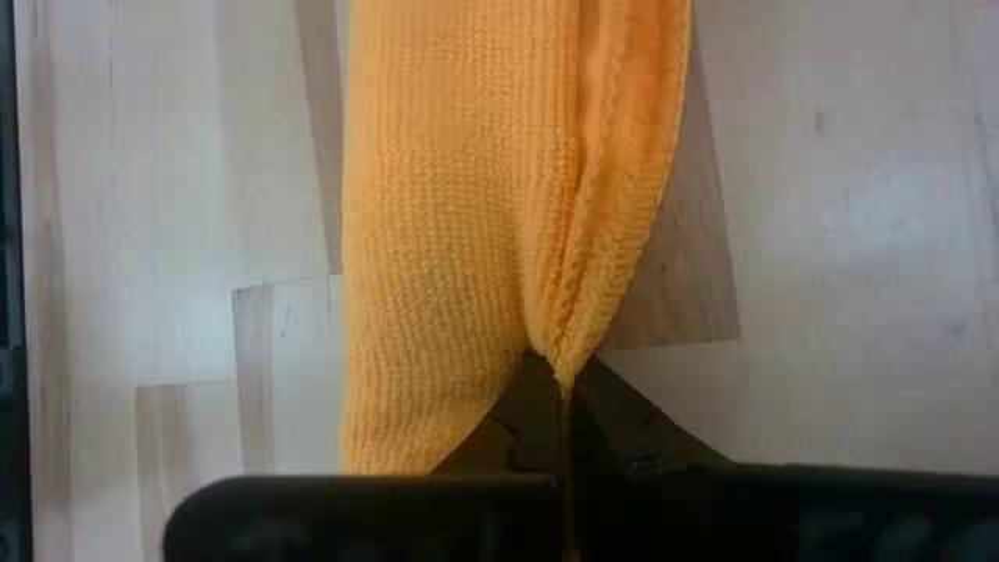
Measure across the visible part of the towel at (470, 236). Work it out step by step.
Real size ≈ 5.7 cm
Opposite edges: (342, 236), (647, 236)
Size in the image = 647 - 342 = 305 px
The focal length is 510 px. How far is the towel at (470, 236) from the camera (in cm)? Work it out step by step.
Depth = focal length * real size / size in the image = 510 * 5.7 / 305 = 9.5 cm
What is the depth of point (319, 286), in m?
0.120
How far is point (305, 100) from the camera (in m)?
0.121
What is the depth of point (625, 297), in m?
0.095
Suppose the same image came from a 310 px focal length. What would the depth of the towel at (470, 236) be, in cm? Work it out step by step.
Depth = focal length * real size / size in the image = 310 * 5.7 / 305 = 5.8 cm
